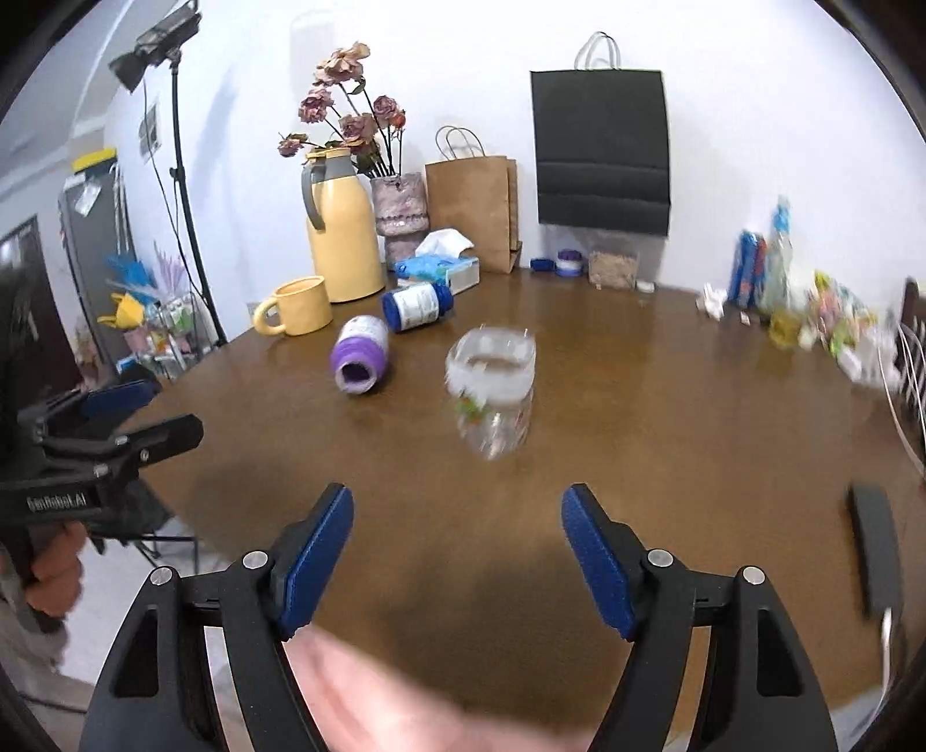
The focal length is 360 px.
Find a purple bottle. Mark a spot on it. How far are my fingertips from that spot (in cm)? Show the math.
Where the fingertips would meet: at (460, 490), depth: about 12.9 cm
Purple bottle: at (362, 348), depth: about 36.7 cm
Ahead = object depth - fingertip depth = 36.7 - 12.9 = 23.8 cm
Right of the fingertips: about -10.3 cm
Down from the fingertips: about -8.3 cm
Total distance = sqrt(ahead^2 + right^2 + down^2) = sqrt(23.8^2 + (-10.3)^2 + (-8.3)^2) = 27.2 cm
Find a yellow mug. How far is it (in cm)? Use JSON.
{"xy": [304, 306], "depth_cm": 53.2}
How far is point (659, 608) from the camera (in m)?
0.054
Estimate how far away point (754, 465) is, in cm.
24.6
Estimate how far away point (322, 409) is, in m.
0.377
